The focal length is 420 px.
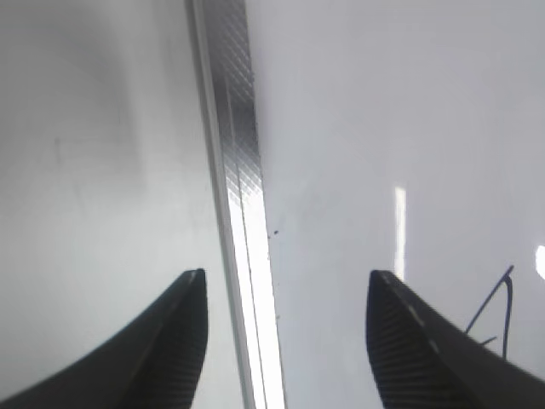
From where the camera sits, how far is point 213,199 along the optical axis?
18.9cm

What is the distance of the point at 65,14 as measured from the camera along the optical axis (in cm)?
14.9

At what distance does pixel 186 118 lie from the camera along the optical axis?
174 millimetres

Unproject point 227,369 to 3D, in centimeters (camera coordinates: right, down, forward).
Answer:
(-2.3, 9.3, 21.9)

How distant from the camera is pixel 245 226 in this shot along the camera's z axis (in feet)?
0.63

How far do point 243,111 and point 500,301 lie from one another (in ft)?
0.69

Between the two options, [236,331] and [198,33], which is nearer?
[198,33]

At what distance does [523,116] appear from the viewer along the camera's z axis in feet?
0.76

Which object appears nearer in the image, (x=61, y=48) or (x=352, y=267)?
(x=61, y=48)

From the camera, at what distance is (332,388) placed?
241 millimetres

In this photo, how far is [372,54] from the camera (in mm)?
189

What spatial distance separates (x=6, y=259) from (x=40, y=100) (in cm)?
6.4

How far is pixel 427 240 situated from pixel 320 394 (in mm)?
106

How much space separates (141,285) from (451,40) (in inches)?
7.26

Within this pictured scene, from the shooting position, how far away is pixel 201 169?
7.20 inches

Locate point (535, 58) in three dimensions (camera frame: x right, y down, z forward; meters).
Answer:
(0.139, -0.070, 0.224)

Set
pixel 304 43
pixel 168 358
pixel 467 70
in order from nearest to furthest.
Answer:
1. pixel 168 358
2. pixel 304 43
3. pixel 467 70

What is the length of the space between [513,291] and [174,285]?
24.9 cm

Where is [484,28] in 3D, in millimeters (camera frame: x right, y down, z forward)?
(103, -79, 207)

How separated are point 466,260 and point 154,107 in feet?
0.64

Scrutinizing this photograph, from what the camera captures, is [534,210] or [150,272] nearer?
[150,272]

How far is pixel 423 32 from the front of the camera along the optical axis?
0.640 feet

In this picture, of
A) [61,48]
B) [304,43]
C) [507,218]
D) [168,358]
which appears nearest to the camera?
[168,358]
